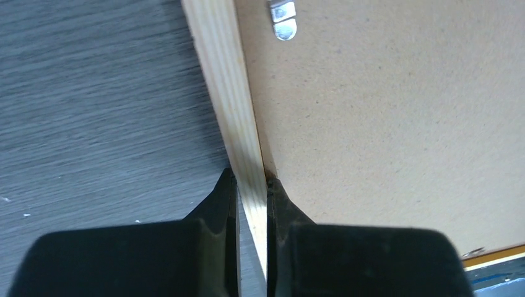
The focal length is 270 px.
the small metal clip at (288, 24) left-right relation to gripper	Right.
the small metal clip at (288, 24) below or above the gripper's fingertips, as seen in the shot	Above.
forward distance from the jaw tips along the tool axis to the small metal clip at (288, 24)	21 millimeters.
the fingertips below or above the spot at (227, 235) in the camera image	Above.
